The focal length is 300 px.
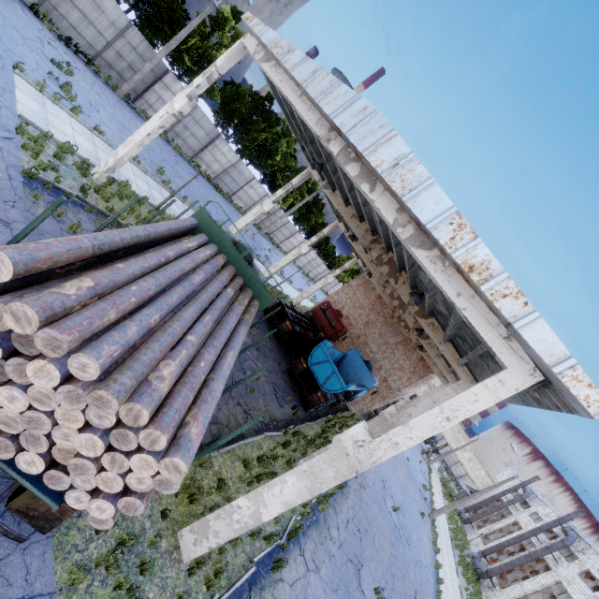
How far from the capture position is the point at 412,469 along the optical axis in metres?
35.1

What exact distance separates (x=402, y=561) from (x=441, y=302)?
1621 centimetres

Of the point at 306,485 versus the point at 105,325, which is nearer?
the point at 105,325

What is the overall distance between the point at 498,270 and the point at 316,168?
8.82 m

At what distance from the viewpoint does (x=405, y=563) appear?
16969 mm

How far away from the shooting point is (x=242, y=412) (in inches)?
455

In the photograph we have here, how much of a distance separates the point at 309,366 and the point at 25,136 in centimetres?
1481

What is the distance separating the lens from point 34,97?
11508mm

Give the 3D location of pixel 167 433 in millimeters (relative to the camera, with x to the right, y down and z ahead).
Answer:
(-1511, 1533, 3418)

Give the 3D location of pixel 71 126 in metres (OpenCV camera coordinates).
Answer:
(-9.65, -7.31, 12.68)

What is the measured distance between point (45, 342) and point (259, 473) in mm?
9278

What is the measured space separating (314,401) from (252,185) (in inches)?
981

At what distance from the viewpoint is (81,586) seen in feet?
15.8

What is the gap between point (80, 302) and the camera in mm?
3426

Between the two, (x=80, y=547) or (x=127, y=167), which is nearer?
(x=80, y=547)

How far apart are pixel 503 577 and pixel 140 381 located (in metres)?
45.8

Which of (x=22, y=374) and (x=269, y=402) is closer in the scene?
(x=22, y=374)

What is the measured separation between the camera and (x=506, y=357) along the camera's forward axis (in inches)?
206

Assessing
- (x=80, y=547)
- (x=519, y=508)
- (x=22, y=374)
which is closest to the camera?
(x=22, y=374)

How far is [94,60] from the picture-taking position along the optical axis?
18953mm

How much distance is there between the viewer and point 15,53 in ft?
39.9

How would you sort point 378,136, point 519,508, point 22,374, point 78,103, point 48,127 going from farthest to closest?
1. point 519,508
2. point 78,103
3. point 48,127
4. point 378,136
5. point 22,374

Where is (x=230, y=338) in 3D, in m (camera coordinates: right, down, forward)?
(-1.43, 0.81, 6.22)
